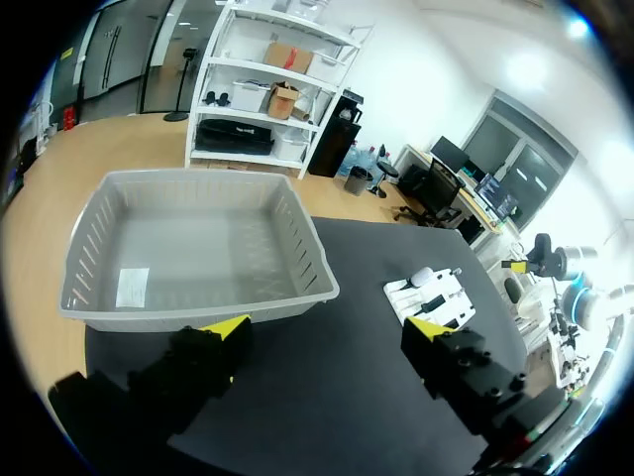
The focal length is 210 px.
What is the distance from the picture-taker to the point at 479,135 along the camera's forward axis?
7.741 ft

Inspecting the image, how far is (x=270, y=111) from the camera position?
1395 mm

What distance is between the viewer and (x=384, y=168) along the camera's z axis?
7.758 ft

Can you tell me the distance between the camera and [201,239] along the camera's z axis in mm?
292

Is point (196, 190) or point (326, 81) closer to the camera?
point (196, 190)

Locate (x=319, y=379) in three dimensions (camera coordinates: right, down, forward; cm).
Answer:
(-0.9, 16.8, 21.6)

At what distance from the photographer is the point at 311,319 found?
0.274 meters

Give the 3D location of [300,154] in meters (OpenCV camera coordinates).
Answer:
(-0.254, -0.869, 1.919)

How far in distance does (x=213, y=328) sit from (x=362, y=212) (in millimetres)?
2083

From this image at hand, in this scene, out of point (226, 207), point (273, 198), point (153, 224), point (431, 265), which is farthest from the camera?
point (431, 265)

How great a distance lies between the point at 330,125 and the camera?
1.861 metres

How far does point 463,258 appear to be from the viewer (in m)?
0.662

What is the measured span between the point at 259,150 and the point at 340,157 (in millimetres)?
916

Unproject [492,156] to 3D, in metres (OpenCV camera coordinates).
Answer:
(2.551, -1.322, 2.230)

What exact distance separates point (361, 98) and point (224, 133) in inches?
56.29

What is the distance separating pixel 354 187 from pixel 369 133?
0.794 meters

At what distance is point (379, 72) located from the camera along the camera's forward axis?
5.540ft

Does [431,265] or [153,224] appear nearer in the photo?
[153,224]

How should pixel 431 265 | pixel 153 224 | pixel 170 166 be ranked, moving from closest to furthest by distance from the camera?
pixel 153 224
pixel 431 265
pixel 170 166

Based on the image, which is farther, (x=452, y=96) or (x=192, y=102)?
(x=452, y=96)

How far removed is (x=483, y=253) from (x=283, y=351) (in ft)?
9.511

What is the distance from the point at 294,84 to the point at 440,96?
77.62 inches

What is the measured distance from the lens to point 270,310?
0.211 meters
